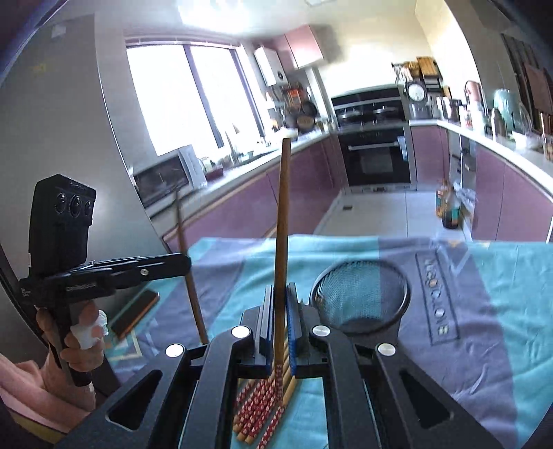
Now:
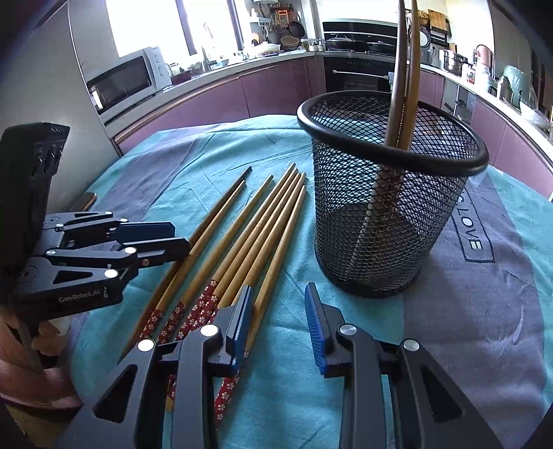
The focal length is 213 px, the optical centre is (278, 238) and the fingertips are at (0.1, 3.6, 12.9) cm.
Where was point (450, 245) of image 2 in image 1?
[420, 336]
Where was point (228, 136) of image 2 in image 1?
[267, 260]
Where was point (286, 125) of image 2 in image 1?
[309, 248]
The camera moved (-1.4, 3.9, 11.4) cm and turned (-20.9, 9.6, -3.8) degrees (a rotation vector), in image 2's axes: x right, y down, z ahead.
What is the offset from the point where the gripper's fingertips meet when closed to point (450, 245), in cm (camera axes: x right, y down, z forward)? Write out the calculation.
Same point in image 1: (420, 336)
Lens distortion: significant, but it mostly cancels in the depth
With the camera's turn undone = (420, 336) rotated by (20.9, -9.6, 3.8) degrees = (360, 254)
Parallax in x = 360 - 450 = -90 px
Pixels from centre = 360 - 278 = 82 px
Depth = (focal length * move right - pixels from centre * move ahead) / parallax = (213 * (-1.4) - 82 * 11.4) / (-90) = (-298.2 - 934.8) / (-90) = -1233 / (-90) = 13.7 cm
Right of the camera: about 14.6 cm
Down from the camera: about 0.6 cm
Offset = (right, down, depth) - fingertips = (14.6, 0.6, 13.7) - (0.1, 3.6, 12.9) = (14.5, -3.0, 0.8) cm
Between the fingers? no
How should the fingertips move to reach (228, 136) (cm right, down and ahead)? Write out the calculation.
Same point in image 1: (267, 260)
Lens distortion: too large to triangulate
Estimated depth: about 27.5 cm
Right of the camera: about -7.2 cm
Down from the camera: about -14.8 cm
Offset = (right, down, depth) - fingertips = (-7.2, -14.8, 27.5) - (0.1, 3.6, 12.9) = (-7.3, -18.4, 14.6) cm
Between the fingers? no
